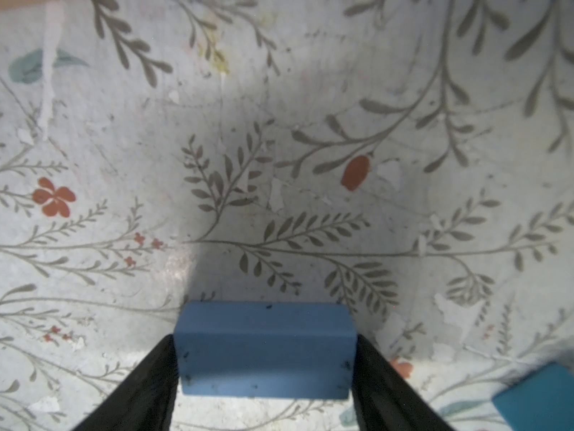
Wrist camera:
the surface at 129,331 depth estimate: 9 centimeters
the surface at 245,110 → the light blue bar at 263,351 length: 7 centimeters
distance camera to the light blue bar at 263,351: 8 centimeters
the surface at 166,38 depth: 6 centimeters
